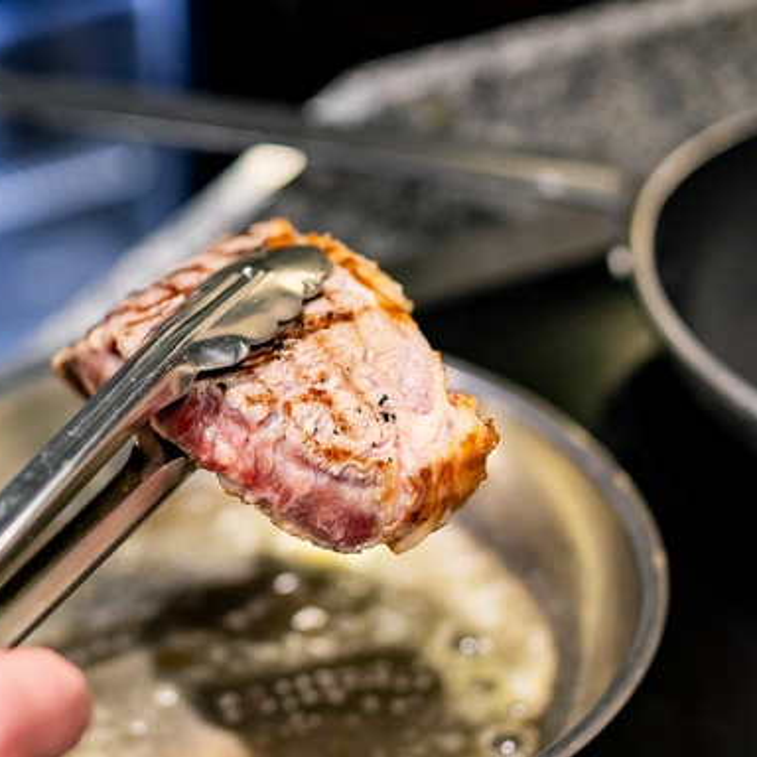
**Which one is farther, camera-wise: the metal tongs or the pan handle @ (275, 129)?
[1] the metal tongs [2] the pan handle**
[2] the pan handle

**Depth-wise, which is further back, the steak @ (312, 403) or the stainless steel pan @ (503, 521)?
[1] the steak [2] the stainless steel pan**
[2] the stainless steel pan

